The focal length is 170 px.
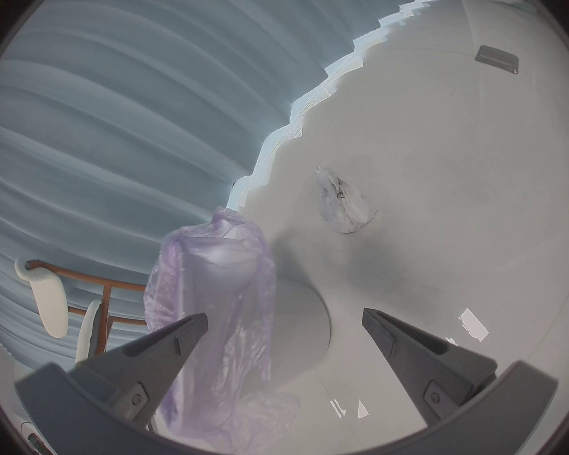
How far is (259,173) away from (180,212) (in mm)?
353

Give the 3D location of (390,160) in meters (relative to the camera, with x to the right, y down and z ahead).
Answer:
(0.189, -0.121, 0.262)

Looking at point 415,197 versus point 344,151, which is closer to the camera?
point 415,197

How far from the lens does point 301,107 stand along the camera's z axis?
521 millimetres

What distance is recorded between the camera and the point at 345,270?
0.881 feet

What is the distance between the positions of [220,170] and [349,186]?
19.02 inches

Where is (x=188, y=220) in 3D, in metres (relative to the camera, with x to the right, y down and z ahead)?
(-0.388, -0.030, 0.625)

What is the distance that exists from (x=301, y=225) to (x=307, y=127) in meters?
0.309

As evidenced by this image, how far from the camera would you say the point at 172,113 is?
1.186 feet

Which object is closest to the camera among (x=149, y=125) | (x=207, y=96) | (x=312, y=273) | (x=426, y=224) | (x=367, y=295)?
(x=426, y=224)

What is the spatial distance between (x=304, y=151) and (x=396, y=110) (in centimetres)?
24.7

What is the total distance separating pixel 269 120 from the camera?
52.5 centimetres

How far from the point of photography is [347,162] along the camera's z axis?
330 mm

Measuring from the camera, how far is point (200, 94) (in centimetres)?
40.9

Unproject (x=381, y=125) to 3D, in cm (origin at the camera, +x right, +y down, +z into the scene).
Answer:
(20.1, -21.3, 29.1)

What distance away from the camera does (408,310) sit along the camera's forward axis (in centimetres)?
17.8

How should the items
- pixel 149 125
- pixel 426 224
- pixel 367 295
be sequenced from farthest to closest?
pixel 149 125
pixel 367 295
pixel 426 224

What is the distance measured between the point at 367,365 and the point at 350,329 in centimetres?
6.1

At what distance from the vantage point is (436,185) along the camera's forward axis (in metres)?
0.194

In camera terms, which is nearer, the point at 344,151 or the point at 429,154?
the point at 429,154

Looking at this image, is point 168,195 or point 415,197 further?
point 168,195

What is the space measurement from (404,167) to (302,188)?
0.227 metres

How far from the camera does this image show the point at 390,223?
236mm
